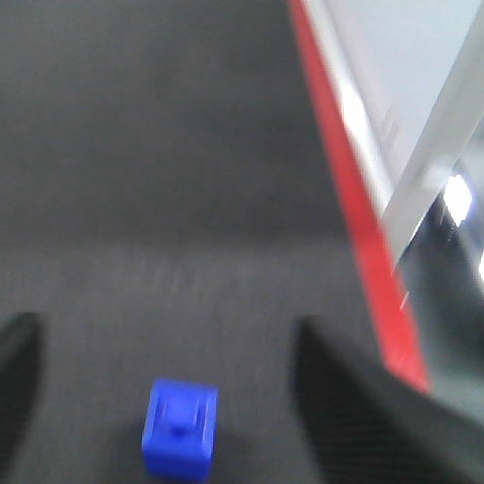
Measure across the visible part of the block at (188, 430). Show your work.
Actual size ≈ 4.5 cm
Edges: (146, 425), (214, 434)
Size in the image = √((214 − 146)² + (434 − 425)²) = 69 px
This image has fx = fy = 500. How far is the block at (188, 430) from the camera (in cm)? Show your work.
Depth = focal length × actual size ÷ size in the image = 500 × 4.5 ÷ 69 = 32.6 cm
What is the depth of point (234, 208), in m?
0.554
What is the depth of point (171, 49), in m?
0.766
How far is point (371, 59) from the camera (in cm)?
62.2
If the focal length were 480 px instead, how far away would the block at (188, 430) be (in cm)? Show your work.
Depth = focal length × actual size ÷ size in the image = 480 × 4.5 ÷ 69 = 31.3 cm
